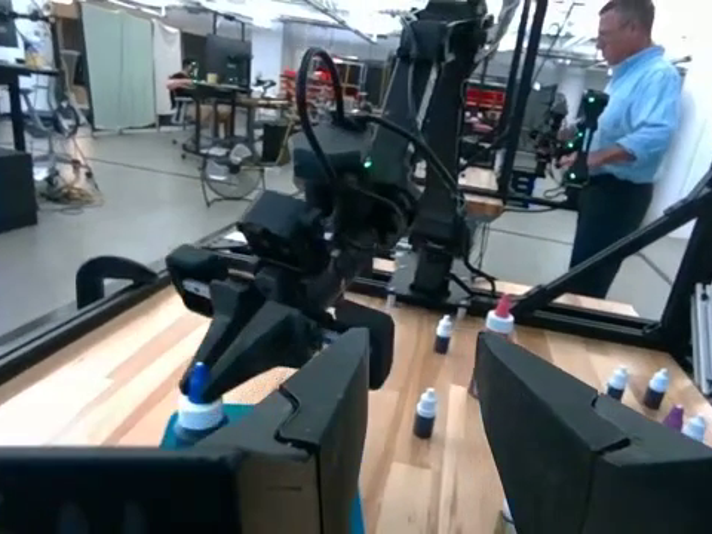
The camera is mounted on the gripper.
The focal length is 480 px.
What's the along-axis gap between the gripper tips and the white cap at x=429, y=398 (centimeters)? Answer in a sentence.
That'd be 29.1cm.
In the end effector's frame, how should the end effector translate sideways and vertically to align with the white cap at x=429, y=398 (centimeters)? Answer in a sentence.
It's 2.8cm right and 21.2cm down.
